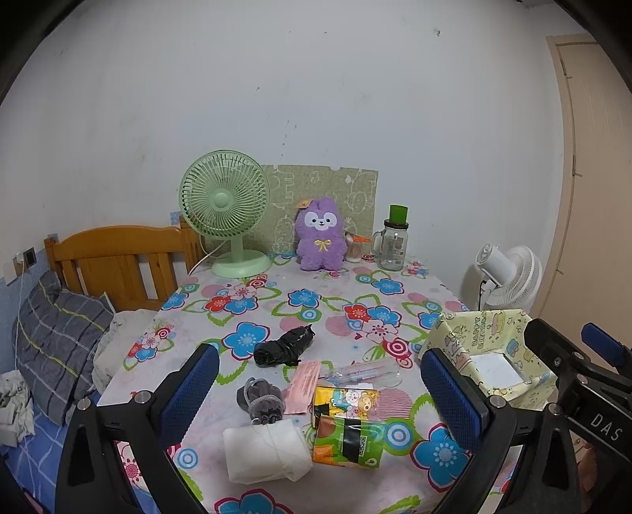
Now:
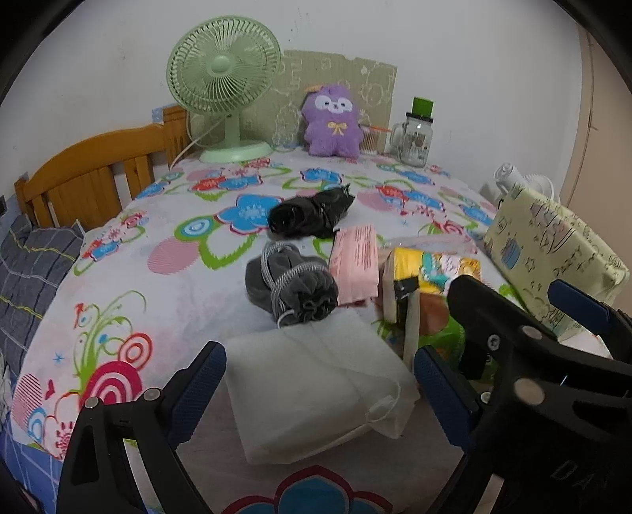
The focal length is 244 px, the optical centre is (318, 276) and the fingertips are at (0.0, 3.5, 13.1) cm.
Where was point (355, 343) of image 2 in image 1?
[285, 437]
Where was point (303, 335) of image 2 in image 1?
[261, 430]
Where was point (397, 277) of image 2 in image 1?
[316, 404]
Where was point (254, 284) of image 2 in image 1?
[241, 401]
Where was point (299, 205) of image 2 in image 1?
[269, 351]
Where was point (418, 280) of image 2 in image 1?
[328, 405]
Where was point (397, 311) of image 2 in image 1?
[315, 421]
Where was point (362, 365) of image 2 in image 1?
[284, 447]
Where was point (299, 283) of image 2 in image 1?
[260, 406]
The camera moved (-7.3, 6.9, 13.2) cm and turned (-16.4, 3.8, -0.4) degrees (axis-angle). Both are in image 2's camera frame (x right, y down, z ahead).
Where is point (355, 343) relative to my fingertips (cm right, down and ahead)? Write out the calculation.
In image 1: (285, 437)
Lens distortion: too large to triangulate
Depth by eye: about 12.5 cm
Right of the camera: about 2.0 cm
Down from the camera: about 3.6 cm
Offset = (right, down, depth) - fingertips = (2.0, 3.6, 12.5) - (0.0, 3.5, 13.1) = (2.0, 0.1, -0.6) cm
Between the fingers? yes
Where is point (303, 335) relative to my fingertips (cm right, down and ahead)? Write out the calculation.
In image 1: (261, 430)
Lens distortion: too large to triangulate
Depth by eye: about 12.8 cm
Right of the camera = (x - centre x) * depth / focal length = (303 - 318) * 12.8 / 244 = -0.8 cm
Down from the camera = (y - centre y) * depth / focal length = (335 - 276) * 12.8 / 244 = 3.1 cm
Offset = (right, down, depth) - fingertips = (-0.8, 3.1, 12.8) - (0.0, 3.5, 13.1) = (-0.8, -0.4, -0.3) cm
Between the fingers? yes
